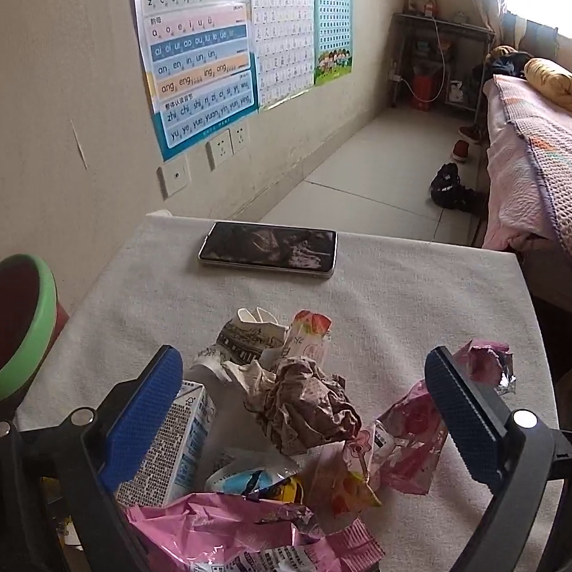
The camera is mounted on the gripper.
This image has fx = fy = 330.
Input: If the white cloth at pixel x=396, y=299 had to be moved to sit on the centre marker, should it go left or right?
Output: Left.
Input: If this photo were flipped top to bottom, which half would the part of the white cloth at pixel x=396, y=299 appear in, left or right?
Output: Right.
